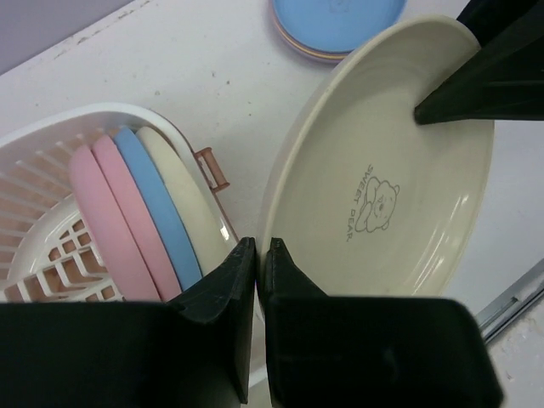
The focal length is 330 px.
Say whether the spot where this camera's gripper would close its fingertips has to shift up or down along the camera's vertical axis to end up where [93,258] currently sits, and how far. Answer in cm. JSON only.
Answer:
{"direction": "down", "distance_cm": 4.8}

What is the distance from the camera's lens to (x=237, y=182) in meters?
0.479

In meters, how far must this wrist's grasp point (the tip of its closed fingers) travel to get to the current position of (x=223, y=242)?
0.151

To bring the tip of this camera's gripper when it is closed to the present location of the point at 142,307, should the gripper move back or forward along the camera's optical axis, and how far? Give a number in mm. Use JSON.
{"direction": "back", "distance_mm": 115}

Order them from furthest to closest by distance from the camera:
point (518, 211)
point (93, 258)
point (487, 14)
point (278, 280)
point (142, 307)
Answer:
point (518, 211), point (93, 258), point (487, 14), point (278, 280), point (142, 307)

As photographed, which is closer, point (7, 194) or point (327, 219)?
point (327, 219)

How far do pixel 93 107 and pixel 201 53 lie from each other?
0.813 feet

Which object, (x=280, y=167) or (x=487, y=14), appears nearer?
(x=280, y=167)

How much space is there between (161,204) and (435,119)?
208mm

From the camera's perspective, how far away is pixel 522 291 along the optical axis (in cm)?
46.7

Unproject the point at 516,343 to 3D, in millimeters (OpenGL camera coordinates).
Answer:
(331, -185, -449)

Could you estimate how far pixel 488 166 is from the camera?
228mm

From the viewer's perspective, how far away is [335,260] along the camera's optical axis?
192mm

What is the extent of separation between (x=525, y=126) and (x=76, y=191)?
0.614 metres

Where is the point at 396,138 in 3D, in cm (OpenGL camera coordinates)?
(7.1, 4.1, -19.3)

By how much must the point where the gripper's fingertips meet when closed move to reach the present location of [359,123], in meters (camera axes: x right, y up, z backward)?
(0.050, 0.061, -0.024)

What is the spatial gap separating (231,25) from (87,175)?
36.9 centimetres

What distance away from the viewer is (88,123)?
12.93 inches

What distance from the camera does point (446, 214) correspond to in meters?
0.235

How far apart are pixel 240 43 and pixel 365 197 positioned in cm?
42.4

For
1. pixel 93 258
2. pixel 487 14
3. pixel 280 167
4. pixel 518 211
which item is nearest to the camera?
pixel 280 167

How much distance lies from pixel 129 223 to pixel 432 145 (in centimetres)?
23.5

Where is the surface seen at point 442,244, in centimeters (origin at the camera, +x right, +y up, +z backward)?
(12.0, -2.6, -23.6)

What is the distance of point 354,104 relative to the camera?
0.167 m

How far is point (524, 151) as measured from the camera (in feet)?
1.651

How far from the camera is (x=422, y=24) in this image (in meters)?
0.146

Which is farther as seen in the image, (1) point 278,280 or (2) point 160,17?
(2) point 160,17
